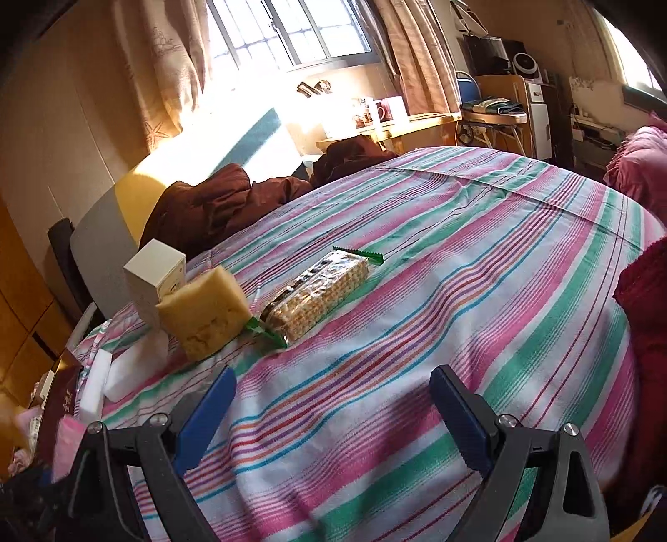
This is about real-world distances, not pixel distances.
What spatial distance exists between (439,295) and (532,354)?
77mm

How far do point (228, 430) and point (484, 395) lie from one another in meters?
0.147

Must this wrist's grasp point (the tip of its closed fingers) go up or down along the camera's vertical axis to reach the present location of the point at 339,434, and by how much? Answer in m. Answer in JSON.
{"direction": "down", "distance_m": 0.032}

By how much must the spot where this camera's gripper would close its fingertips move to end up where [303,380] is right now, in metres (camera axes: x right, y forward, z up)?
(-0.019, 0.018, -0.016)

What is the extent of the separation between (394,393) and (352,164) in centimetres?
47.7

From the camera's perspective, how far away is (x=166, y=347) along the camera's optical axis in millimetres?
233

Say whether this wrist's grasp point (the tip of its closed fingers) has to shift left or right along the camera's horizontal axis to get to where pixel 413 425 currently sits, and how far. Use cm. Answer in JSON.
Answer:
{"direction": "right", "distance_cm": 3.7}

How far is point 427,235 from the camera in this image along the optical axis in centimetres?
23.0

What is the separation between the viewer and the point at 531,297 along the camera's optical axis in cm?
13.2

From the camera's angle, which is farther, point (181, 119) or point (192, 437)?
point (181, 119)

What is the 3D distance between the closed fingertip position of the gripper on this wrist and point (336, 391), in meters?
0.019

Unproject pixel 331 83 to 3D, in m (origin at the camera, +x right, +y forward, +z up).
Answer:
(-0.006, 0.966, 1.051)

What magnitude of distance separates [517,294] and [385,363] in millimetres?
102

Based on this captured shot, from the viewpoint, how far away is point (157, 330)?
0.238 meters

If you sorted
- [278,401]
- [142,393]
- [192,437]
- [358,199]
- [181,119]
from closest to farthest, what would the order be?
[192,437], [278,401], [142,393], [358,199], [181,119]

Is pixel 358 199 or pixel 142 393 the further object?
pixel 358 199

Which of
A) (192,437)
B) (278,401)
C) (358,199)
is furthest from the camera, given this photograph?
(358,199)

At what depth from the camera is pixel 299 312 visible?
18.0 cm

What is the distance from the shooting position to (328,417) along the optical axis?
0.404 ft

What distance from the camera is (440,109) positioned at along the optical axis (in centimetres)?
111.0

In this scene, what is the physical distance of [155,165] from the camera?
2.459 feet

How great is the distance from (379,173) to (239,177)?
10.38 inches

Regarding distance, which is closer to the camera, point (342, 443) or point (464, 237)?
point (342, 443)

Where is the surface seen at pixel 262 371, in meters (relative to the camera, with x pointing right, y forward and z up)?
(-0.047, 0.165, -0.053)

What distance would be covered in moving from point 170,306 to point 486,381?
0.710ft

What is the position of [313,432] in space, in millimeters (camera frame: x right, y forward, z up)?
(-10, 120, -73)

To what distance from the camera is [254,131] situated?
824mm
